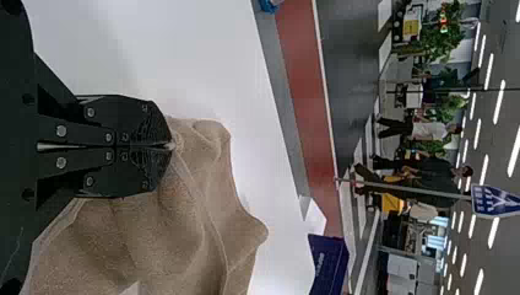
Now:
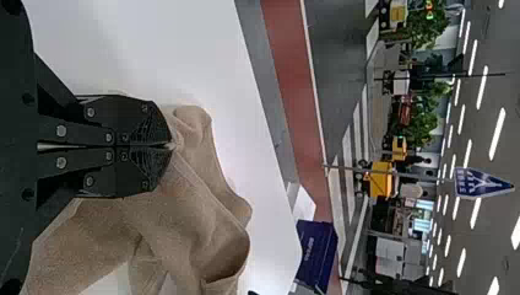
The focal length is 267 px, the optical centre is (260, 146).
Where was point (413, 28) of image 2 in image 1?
[427, 42]
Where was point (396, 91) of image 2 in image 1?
[409, 104]
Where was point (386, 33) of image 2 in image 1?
[399, 46]
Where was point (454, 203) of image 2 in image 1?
[470, 221]
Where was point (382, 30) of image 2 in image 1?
[394, 43]
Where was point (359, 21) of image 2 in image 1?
[372, 34]
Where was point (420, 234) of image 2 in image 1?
[433, 251]
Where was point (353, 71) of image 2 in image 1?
[366, 84]
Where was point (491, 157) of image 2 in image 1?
[509, 175]
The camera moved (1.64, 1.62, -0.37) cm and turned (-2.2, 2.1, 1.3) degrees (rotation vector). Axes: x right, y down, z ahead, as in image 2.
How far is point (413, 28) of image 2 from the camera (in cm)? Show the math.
Match in image 1: (427, 42)
Lens distortion: small
Without the rotation = (427, 42) rotated by (2.2, -2.1, -1.3) degrees = (414, 29)
Parallax in x = 414 - 413 = 1 px, too small to triangulate
Depth by eye ~ 741.6 cm
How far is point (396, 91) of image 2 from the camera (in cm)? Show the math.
Match in image 1: (409, 104)
Lens distortion: small
Without the rotation = (409, 104) rotated by (2.2, -2.1, -1.3) degrees = (396, 91)
Parallax in x = 396 - 396 = 0 px, too small to triangulate
Depth by eye ~ 774.1 cm
